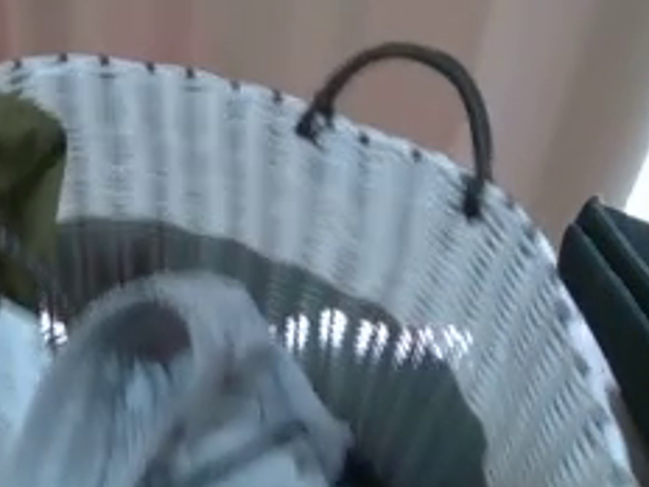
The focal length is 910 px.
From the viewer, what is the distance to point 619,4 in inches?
37.10

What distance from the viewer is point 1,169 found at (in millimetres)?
440

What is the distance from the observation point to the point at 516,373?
58.8 centimetres

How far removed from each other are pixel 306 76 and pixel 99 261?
0.962ft

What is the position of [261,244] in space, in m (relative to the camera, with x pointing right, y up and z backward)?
(-0.052, -0.002, -0.741)

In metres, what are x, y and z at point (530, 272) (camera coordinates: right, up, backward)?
(0.127, -0.019, -0.600)

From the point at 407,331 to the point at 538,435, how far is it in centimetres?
17.7

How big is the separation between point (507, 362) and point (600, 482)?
15.8cm

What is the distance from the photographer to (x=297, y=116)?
662 mm

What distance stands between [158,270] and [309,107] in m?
0.238

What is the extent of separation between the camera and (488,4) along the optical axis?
0.917 metres

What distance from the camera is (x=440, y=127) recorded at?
996mm

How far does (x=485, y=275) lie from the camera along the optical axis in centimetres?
63.6

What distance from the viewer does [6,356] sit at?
0.424 meters

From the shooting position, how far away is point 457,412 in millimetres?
657

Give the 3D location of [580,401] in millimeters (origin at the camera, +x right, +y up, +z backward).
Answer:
(132, -83, -498)
